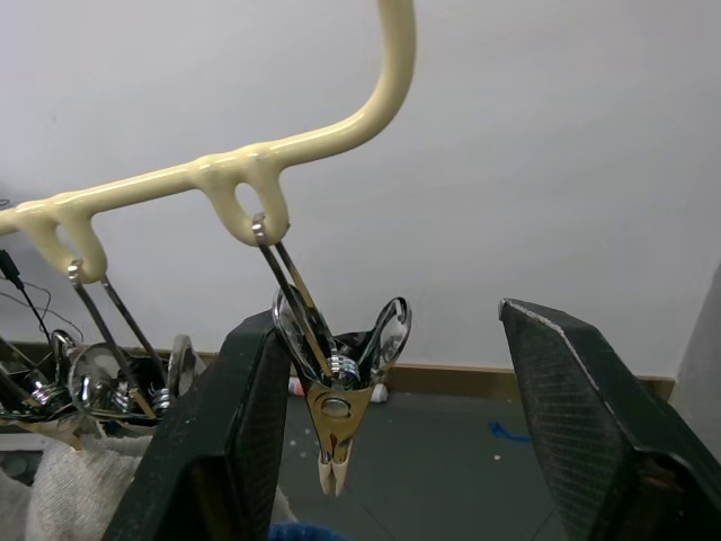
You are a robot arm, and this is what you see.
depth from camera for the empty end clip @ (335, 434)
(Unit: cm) 11.4 centimetres.
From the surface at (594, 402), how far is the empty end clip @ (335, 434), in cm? 6.8 centimetres.
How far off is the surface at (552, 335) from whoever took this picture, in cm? 8.0 centimetres.
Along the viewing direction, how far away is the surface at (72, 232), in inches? 3.5 inches.
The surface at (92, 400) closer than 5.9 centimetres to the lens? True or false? False.
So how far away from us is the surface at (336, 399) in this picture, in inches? 4.0 inches.
